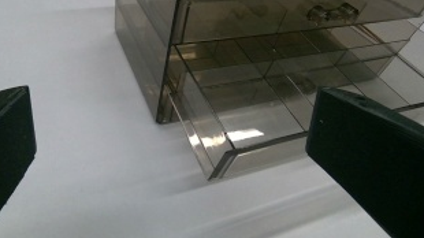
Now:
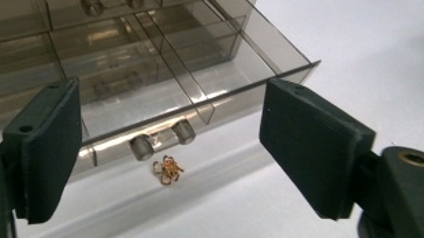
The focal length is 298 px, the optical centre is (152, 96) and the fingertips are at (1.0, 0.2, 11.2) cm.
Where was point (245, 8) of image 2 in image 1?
[410, 33]
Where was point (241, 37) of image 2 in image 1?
[397, 59]
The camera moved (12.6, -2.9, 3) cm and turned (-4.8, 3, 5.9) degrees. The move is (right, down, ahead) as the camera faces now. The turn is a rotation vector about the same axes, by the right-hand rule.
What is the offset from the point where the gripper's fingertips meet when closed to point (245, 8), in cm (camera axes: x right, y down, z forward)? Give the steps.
Match in image 1: (410, 33)
Lens distortion: small
With the camera's turn undone = (410, 33) rotated by (4.8, -3, -5.9) degrees = (381, -16)
Shift in x = 381 - 245 = 136 px
Pixels from centre = 381 - 152 = 229 px
Depth = (focal length * move right - pixels from centre * move ahead) / shift = (298 * 12.6 - 229 * 3) / 136 = (3754.8 - 687) / 136 = 3067.8 / 136 = 22.6 cm
Right of the camera = (x - centre x) * depth / focal length = (245 - 152) * 22.6 / 298 = 7.1 cm
Down from the camera = (y - centre y) * depth / focal length = (8 - 96) * 22.6 / 298 = -6.7 cm
From the fingertips = (right, down, depth) - fingertips = (7.1, -6.7, 22.6) - (1.0, 0.2, 11.2) = (6.1, -6.9, 11.4) cm
Between the fingers? no
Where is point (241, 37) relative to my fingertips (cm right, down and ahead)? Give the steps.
Match in image 1: (397, 59)
Lens distortion: small
With the camera's turn undone = (397, 59) rotated by (4.8, -3, -5.9) degrees = (370, 12)
Shift in x = 370 - 241 = 129 px
Pixels from centre = 370 - 152 = 218 px
Depth = (focal length * move right - pixels from centre * move ahead) / shift = (298 * 12.6 - 218 * 3) / 129 = (3754.8 - 654) / 129 = 3100.8 / 129 = 24.0 cm
Right of the camera = (x - centre x) * depth / focal length = (241 - 152) * 24.0 / 298 = 7.2 cm
Down from the camera = (y - centre y) * depth / focal length = (37 - 96) * 24.0 / 298 = -4.8 cm
From the fingertips = (right, down, depth) - fingertips = (7.2, -4.8, 24.0) - (1.0, 0.2, 11.2) = (6.2, -5.0, 12.8) cm
Between the fingers? no
